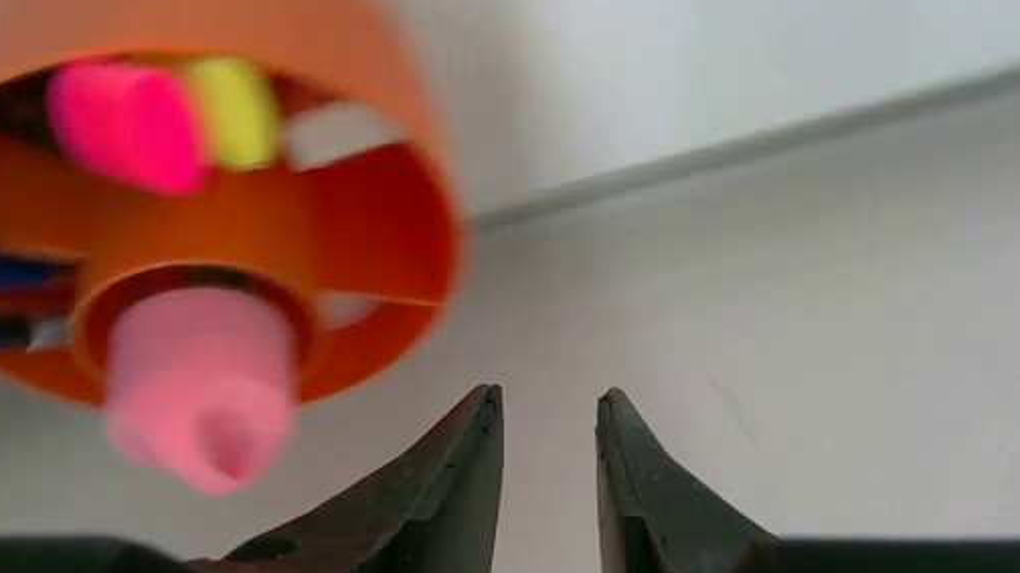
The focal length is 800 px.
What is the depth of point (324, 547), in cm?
7.5
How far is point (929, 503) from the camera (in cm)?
31.5
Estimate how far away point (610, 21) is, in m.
0.311
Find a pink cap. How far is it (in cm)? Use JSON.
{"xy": [203, 357], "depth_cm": 18.6}
